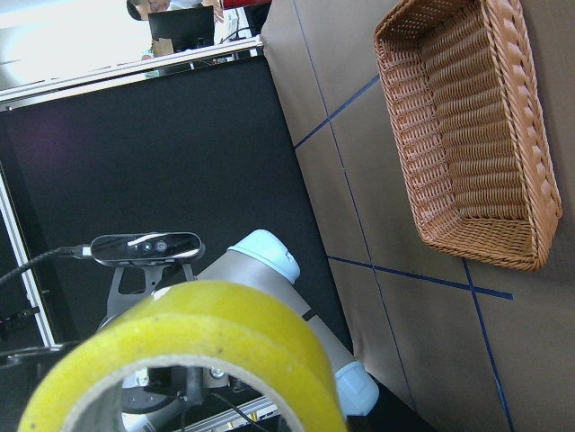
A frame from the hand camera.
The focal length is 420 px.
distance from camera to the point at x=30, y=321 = 1.238m
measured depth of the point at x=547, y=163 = 0.459m
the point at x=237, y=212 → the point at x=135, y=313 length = 1.304m
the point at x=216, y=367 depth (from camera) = 0.112m
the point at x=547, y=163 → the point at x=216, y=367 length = 0.473m
